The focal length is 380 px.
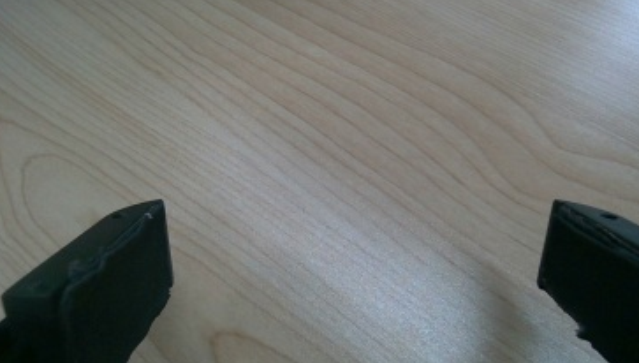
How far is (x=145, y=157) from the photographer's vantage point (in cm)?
13.9

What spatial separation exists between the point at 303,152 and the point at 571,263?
0.09 m

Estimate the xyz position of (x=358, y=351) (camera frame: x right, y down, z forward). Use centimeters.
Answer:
(1.1, 4.6, 10.3)

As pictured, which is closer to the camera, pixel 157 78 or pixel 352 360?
pixel 352 360

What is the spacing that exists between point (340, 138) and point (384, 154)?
0.056 feet

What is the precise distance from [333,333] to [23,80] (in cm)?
16.7

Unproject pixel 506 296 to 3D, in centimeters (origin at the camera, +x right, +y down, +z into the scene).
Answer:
(5.3, 3.3, 10.8)

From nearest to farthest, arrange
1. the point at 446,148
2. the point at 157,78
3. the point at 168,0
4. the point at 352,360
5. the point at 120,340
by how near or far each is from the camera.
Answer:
the point at 120,340 → the point at 352,360 → the point at 446,148 → the point at 157,78 → the point at 168,0

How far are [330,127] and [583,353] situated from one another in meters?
0.10

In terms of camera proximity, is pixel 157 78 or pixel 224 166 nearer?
pixel 224 166

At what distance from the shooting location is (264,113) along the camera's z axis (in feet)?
0.48

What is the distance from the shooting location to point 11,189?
0.14 meters

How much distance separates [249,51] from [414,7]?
0.08 m

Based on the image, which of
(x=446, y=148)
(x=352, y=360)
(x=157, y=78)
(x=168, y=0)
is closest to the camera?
(x=352, y=360)

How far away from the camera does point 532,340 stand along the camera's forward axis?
102mm

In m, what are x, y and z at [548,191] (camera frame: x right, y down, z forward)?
(0.075, 0.003, 0.125)

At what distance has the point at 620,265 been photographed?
2.52 inches

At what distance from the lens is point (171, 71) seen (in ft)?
0.53

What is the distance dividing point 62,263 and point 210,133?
8.7cm

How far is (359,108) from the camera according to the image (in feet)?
0.48

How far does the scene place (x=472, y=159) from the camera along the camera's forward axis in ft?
0.43

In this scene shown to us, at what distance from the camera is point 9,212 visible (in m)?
0.13

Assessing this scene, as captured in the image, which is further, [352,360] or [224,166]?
[224,166]
